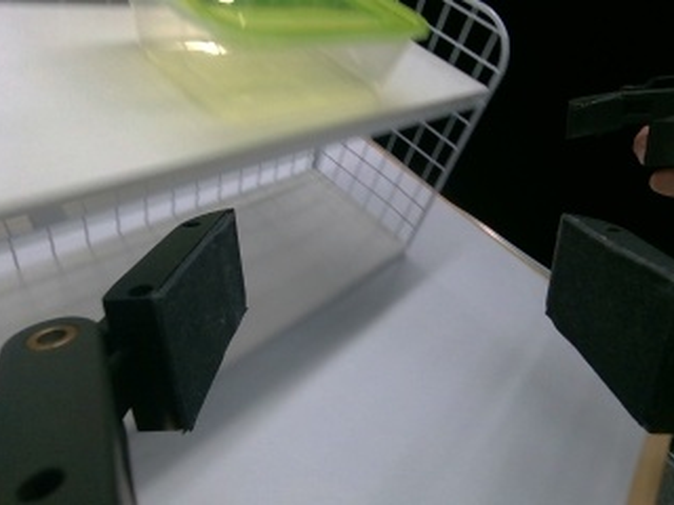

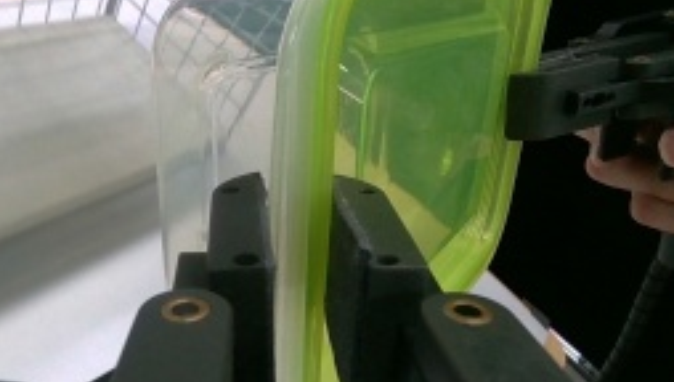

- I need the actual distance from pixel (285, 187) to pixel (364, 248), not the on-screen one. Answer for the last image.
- Roughly 21 millimeters.
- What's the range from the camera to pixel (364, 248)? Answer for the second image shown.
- It's about 88 millimeters away.
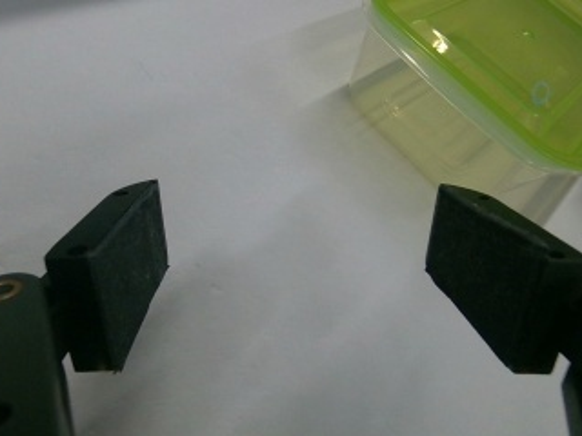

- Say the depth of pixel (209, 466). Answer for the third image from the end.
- Estimated at 305 millimeters.
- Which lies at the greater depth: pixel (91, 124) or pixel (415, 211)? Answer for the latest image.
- The farther one is pixel (415, 211).
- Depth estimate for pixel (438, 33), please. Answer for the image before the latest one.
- 191 millimeters or so.
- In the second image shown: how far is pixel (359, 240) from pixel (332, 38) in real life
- Approximately 35 millimeters.
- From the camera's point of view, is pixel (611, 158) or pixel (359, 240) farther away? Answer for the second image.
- Probably pixel (611, 158).
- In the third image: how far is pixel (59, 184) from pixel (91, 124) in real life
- It's about 28 millimeters.
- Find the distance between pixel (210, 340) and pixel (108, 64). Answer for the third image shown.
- I get 120 millimeters.
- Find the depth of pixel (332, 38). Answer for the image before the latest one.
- 100 millimeters or so.
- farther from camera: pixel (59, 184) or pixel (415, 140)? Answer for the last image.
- Pixel (415, 140) is deeper.
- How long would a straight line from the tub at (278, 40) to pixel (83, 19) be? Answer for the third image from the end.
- I'd say 126 millimeters.
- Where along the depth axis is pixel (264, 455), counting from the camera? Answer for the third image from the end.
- Roughly 319 millimeters.
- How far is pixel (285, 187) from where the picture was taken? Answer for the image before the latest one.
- Approximately 102 millimeters.
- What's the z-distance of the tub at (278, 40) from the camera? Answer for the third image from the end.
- Somewhere near 201 millimeters.
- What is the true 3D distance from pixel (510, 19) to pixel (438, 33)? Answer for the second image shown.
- Straight line: 33 millimeters.
